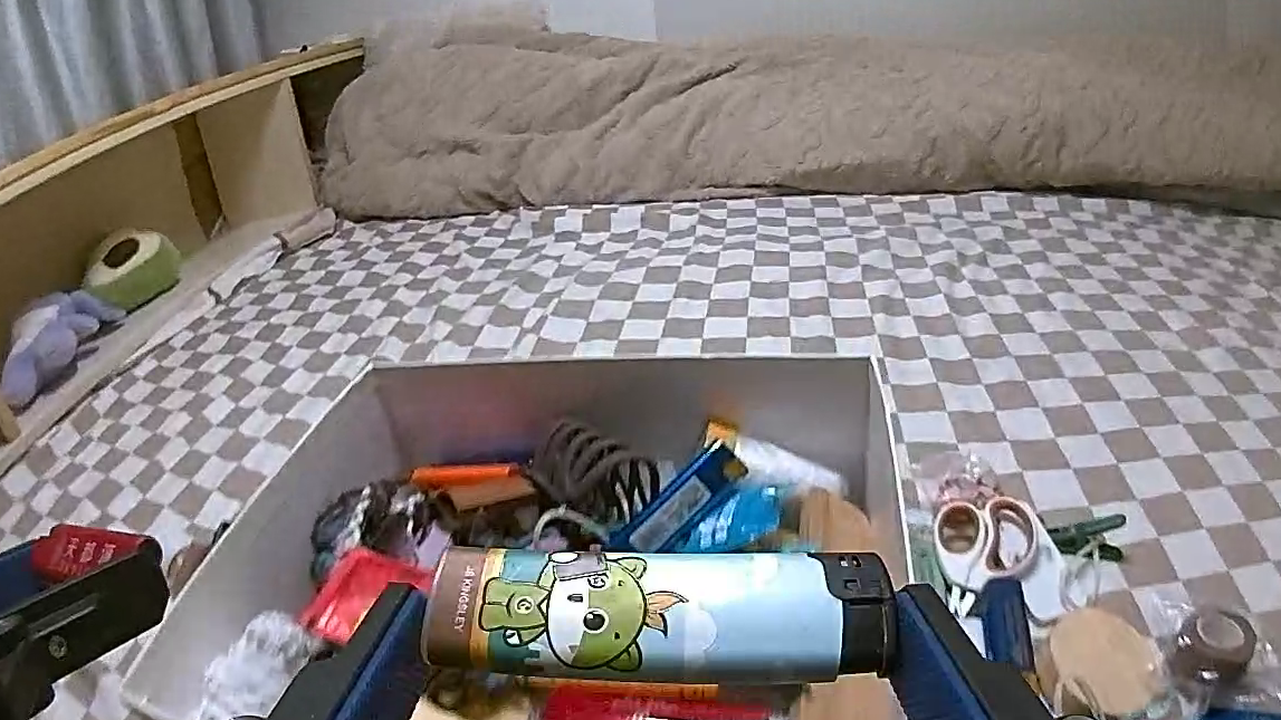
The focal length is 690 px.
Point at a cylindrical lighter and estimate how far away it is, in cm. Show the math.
Location: (522, 612)
Edges: (658, 680), (660, 554)
Size in the image = sqrt((660 - 658)**2 + (680 - 554)**2) = 126 px
Physical size ~ 2.1 cm
Distance = focal length * physical size / size in the image = 690 * 2.1 / 126 = 11.5 cm
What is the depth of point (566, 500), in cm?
34.0
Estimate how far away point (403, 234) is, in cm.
96.7
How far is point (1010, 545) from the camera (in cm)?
35.4
